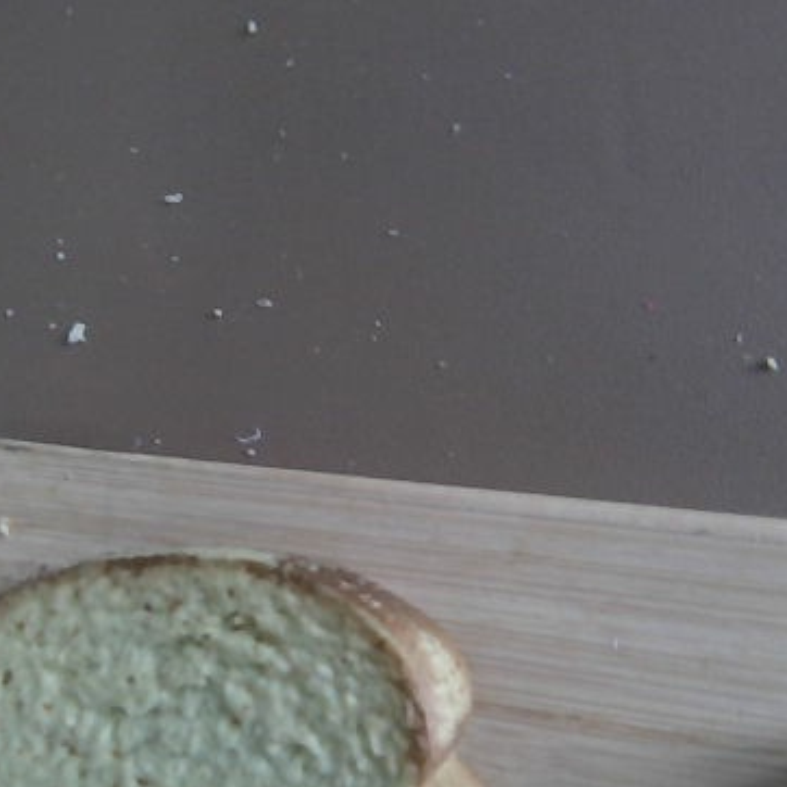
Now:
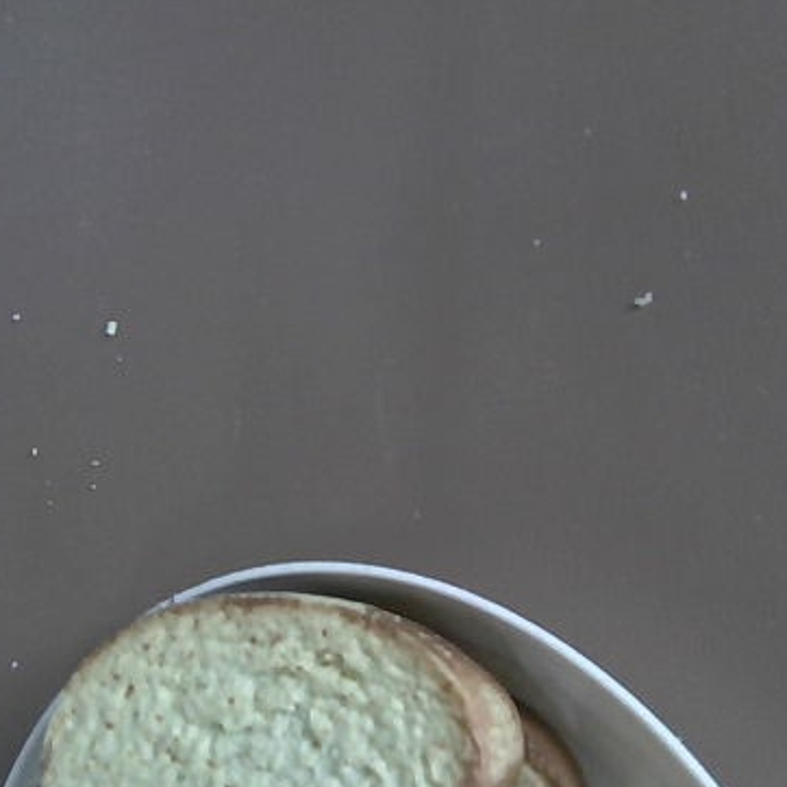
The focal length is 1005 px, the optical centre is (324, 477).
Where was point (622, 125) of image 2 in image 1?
out of view
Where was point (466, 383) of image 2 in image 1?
out of view
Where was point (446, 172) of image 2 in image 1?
out of view
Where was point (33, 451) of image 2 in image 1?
out of view
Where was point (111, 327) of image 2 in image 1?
out of view
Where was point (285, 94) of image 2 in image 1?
out of view
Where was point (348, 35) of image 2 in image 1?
out of view
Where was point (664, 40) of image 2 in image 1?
out of view
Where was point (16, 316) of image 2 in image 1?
out of view
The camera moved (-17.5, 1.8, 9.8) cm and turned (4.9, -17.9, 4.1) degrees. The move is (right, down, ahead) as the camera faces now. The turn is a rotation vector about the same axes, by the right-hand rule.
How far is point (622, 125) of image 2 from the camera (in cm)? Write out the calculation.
Match in image 1: out of view, so can't triangulate
Depth: about 22.0 cm
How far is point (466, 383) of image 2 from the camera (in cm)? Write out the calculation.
Match in image 1: out of view, so can't triangulate
Depth: about 23.1 cm
